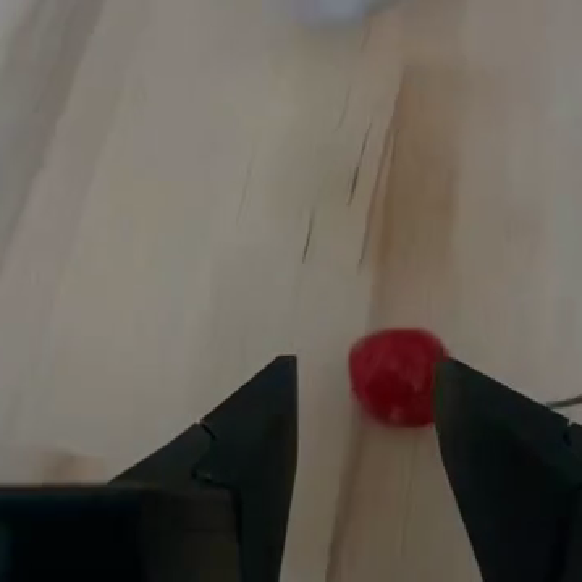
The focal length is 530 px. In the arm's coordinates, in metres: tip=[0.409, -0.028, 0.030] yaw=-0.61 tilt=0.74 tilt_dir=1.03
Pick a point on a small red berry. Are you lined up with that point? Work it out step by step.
Small red berry: at (398, 377)
Spot straight below the gripper: (364, 411)
Error right in the image ≈ 0.009 m
Error up in the image ≈ 0.008 m
Image right, in the arm's axes = (cos(yaw), sin(yaw)) = (cos(-0.61), sin(-0.61)) = (0.820, -0.573)
Image up, in the arm's axes = (-sin(yaw), cos(yaw)) = (0.573, 0.820)
Move = error right × image right + error up × image up = 0.009 × (0.820, -0.573) + 0.008 × (0.573, 0.820) = (0.012, 0.001) m
Target = tip + move = (0.409, -0.028) + (0.012, 0.001) = (0.421, -0.027) m
Distance to move = √(0.012² + 0.001²) = 0.012 m
Lined up (within 0.02 m)? 0.012 < 0.02, so yes
